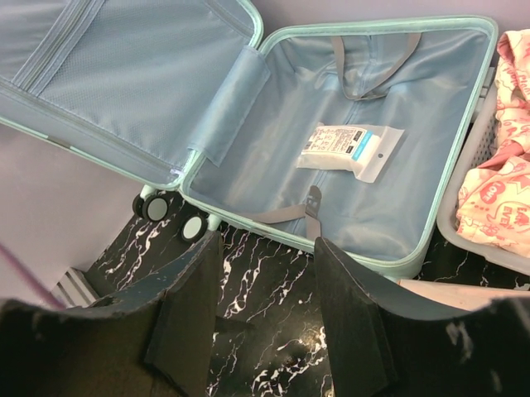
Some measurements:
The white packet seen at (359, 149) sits 41.3 cm from the gripper's fingertips.
